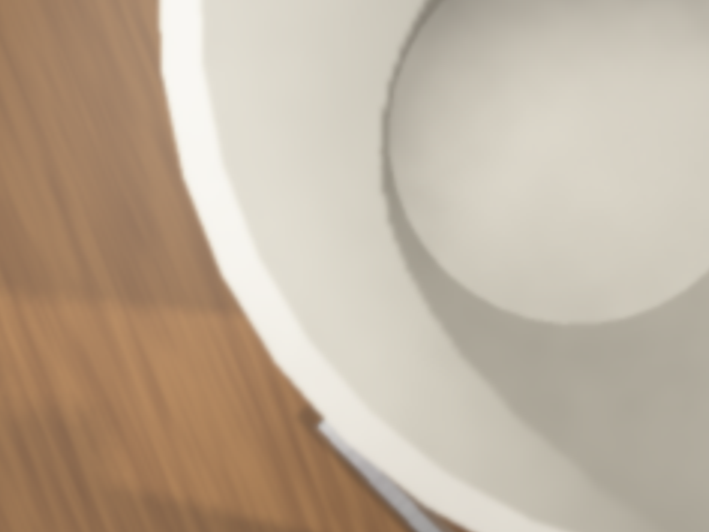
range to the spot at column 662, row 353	5.4 inches
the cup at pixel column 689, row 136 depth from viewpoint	6.2 inches
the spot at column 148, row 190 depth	6.5 inches
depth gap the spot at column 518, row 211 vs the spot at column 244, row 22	2.7 inches
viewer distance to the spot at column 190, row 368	6.4 inches
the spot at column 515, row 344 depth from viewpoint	5.4 inches
